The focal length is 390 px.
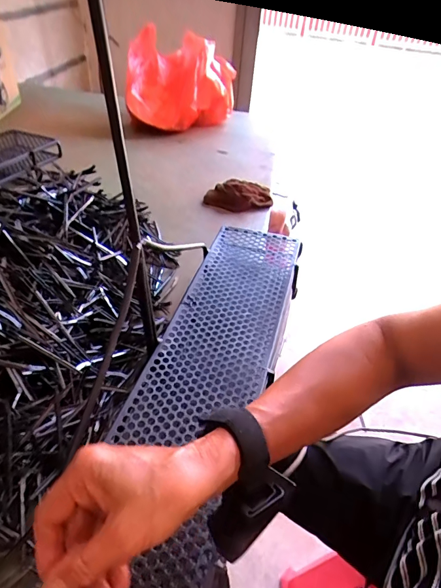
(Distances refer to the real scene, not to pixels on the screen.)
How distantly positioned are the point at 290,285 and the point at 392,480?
11.46 inches

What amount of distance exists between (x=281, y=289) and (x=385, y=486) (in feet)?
0.945

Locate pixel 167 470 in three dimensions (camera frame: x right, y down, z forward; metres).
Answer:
(-0.033, 0.110, 0.243)

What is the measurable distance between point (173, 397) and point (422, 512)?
290 millimetres

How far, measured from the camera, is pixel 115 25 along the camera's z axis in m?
1.337

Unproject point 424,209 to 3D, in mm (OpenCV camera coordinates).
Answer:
(186, -77, 354)

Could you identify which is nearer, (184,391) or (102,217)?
(184,391)

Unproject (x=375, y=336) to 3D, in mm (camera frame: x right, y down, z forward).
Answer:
(137, 37, 344)

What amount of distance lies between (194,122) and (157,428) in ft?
3.154

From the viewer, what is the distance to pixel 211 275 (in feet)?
1.946

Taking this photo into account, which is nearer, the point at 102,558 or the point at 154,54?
the point at 102,558

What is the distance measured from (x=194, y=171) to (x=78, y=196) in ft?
1.374

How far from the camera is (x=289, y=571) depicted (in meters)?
0.852

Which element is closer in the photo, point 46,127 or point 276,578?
point 276,578

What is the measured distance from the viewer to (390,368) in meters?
0.329

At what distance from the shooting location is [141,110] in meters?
1.088

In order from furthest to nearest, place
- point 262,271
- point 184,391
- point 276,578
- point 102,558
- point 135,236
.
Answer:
point 276,578
point 262,271
point 184,391
point 135,236
point 102,558

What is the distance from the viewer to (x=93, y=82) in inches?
68.58

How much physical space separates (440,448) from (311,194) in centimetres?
72.9

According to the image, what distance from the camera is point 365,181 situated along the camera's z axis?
36.9 centimetres

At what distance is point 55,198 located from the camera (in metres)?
0.559

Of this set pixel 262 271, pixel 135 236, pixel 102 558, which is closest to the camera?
pixel 102 558

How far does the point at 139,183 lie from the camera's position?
924 millimetres
